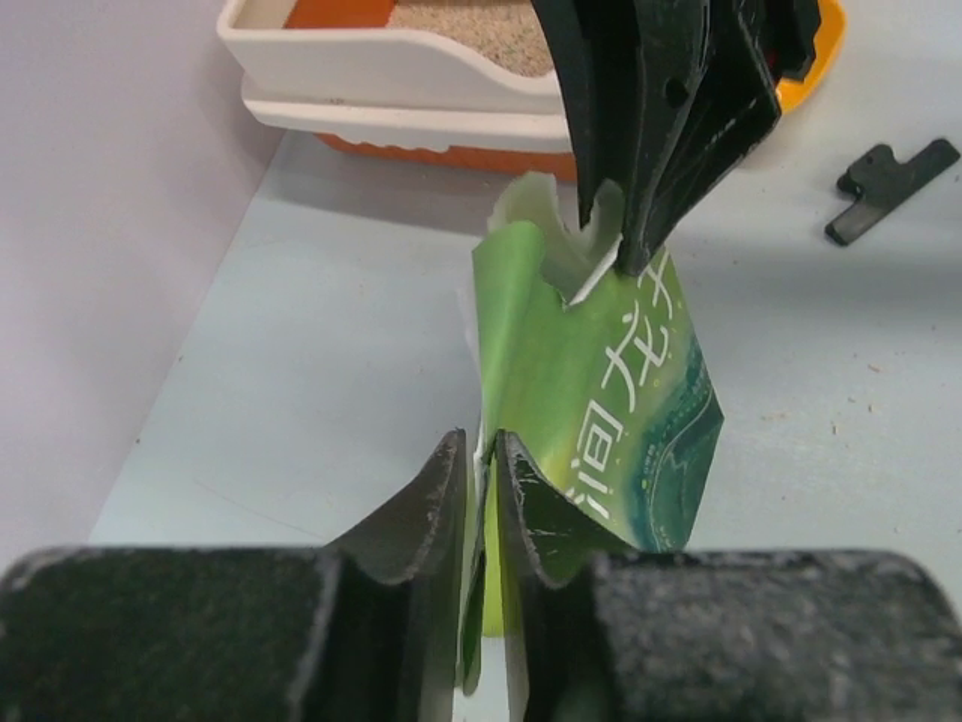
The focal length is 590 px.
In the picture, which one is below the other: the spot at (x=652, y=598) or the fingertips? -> In the picture, the spot at (x=652, y=598) is below the fingertips.
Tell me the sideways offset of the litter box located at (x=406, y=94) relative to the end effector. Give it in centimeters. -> About 5.9 cm to the left, I think.
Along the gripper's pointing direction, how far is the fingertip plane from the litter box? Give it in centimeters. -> 37.7 cm or so.
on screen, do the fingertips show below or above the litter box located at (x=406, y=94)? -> In the photo, the fingertips are below the litter box located at (x=406, y=94).
